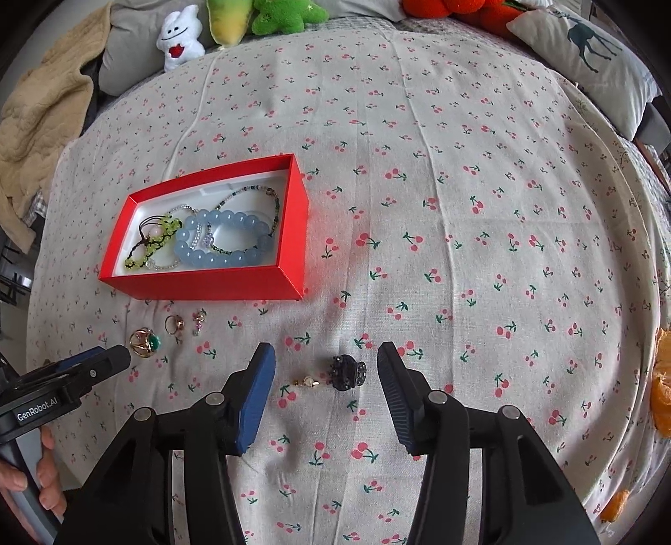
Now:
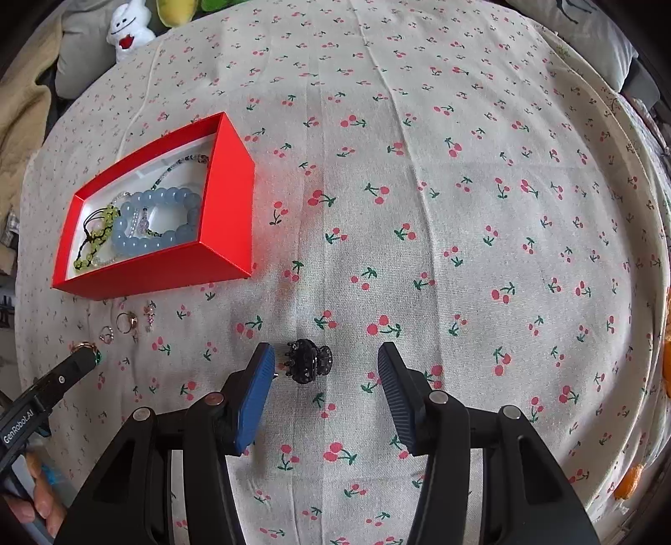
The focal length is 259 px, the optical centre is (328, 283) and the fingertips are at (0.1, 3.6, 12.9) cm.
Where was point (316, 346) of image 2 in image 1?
[356, 361]
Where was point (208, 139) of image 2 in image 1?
[275, 174]
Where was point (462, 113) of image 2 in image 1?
[486, 173]
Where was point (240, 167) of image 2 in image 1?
[301, 204]
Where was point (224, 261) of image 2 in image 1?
[290, 286]
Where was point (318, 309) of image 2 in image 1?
[358, 331]
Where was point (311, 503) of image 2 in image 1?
[333, 497]
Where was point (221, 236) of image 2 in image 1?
[289, 264]
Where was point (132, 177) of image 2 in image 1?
[194, 193]
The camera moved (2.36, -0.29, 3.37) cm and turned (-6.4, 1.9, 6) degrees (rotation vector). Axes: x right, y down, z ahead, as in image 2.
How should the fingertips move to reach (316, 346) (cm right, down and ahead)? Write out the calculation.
Same point in image 1: (356, 361)
Lens distortion: small
Without the rotation = (356, 361) rotated by (6.4, -1.9, -6) degrees = (353, 327)
Parallax in x = 353 - 316 = 37 px
Pixels from centre = 353 - 328 = 25 px
Depth = (focal length × move right - pixels from centre × move ahead) / parallax = (259 × 2.36 - 25 × 3.37) / 37 = (611.24 - 84.25) / 37 = 526.99 / 37 = 14.2 cm
Right of the camera = (x - centre x) × depth / focal length = (316 - 328) × 14.2 / 259 = -0.7 cm
Down from the camera = (y - centre y) × depth / focal length = (346 - 283) × 14.2 / 259 = 3.5 cm
Offset = (right, down, depth) - fingertips = (-0.7, 3.5, 14.2) - (0.1, 3.6, 12.9) = (-0.8, -0.1, 1.3) cm
Between the fingers? maybe
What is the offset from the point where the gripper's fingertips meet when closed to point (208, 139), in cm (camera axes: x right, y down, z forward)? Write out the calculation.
Same point in image 1: (275, 174)
Lens distortion: too large to triangulate
Depth ≈ 13.9 cm
Right of the camera ≈ -8.0 cm
Down from the camera ≈ -9.6 cm
Offset = (right, down, depth) - fingertips = (-8.0, -9.6, 13.9) - (0.1, 3.6, 12.9) = (-8.1, -13.2, 1.0) cm
Between the fingers? no
